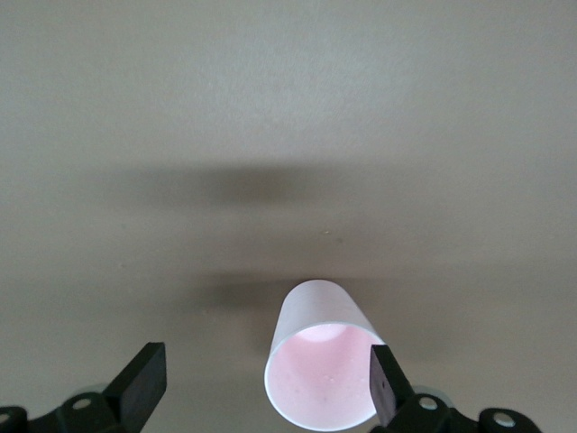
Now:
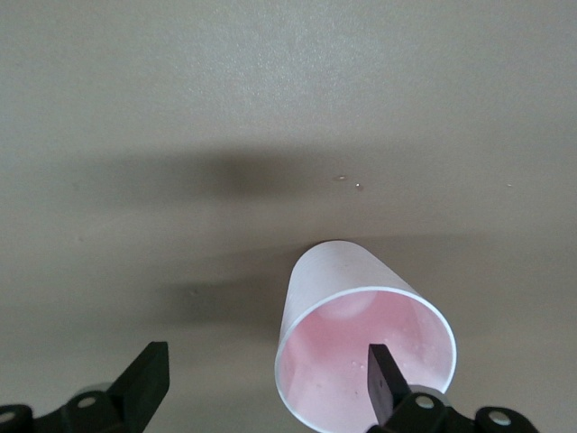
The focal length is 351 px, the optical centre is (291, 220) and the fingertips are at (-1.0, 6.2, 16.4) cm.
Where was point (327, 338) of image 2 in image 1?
[307, 355]
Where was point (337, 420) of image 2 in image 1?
[309, 419]
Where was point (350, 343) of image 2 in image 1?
[324, 361]
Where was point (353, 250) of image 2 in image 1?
[334, 289]
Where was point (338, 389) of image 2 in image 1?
[311, 395]
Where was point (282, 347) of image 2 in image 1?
[271, 358]
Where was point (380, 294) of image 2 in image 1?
[350, 328]
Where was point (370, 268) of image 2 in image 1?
[345, 307]
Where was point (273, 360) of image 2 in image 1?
[264, 366]
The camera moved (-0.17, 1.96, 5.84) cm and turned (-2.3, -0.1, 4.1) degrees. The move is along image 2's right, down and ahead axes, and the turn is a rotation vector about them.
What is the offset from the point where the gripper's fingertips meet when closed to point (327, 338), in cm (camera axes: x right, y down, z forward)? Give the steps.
Match in image 1: (307, 355)
Lens distortion: small, but there's too little parallax to triangulate reliably
Depth by eye ≈ 20.5 cm
Right of the camera = (x − centre x) × depth / focal length = (327 − 291) × 20.5 / 351 = 2.1 cm
Down from the camera = (y − centre y) × depth / focal length = (338 − 220) × 20.5 / 351 = 6.9 cm
Offset = (right, down, depth) − fingertips = (2.1, 6.9, 20.5) − (-1.0, 6.2, 16.4) = (3.1, 0.7, 4.1) cm
Between the fingers? no
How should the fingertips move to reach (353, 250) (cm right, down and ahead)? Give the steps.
Match in image 1: (334, 289)
Lens distortion: small
Without the rotation = (334, 289) rotated by (2.3, 0.1, -4.1) degrees = (339, 271)
Parallax in y = 271 − 250 = 21 px
Pixels from centre = 271 − 220 = 51 px
Depth = (focal length × move down − pixels from centre × move ahead) / parallax = (351 × 1.96 − 51 × 5.84) / 21 = (687.96 − 297.84) / 21 = 390.12 / 21 = 18.6 cm
Right of the camera = (x − centre x) × depth / focal length = (353 − 291) × 18.6 / 351 = 3.3 cm
Down from the camera = (y − centre y) × depth / focal length = (250 − 220) × 18.6 / 351 = 1.6 cm
Offset = (right, down, depth) − fingertips = (3.3, 1.6, 18.6) − (-1.0, 6.2, 16.4) = (4.3, -4.6, 2.2) cm
Between the fingers? no
